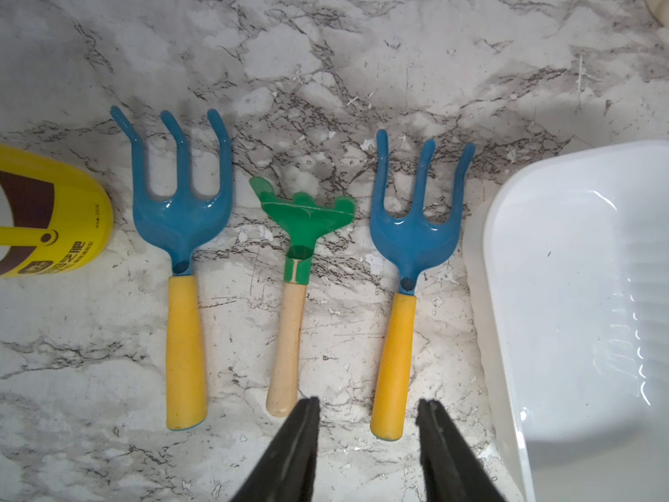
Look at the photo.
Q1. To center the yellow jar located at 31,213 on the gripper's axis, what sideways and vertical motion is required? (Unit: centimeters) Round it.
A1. Move 18 cm left and 3 cm up.

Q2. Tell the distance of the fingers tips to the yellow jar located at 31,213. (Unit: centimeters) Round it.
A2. Something like 20 cm.

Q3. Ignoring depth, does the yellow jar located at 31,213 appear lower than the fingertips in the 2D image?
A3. No.

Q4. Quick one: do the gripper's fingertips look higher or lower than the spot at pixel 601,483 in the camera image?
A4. The gripper's fingertips are higher in the camera image.

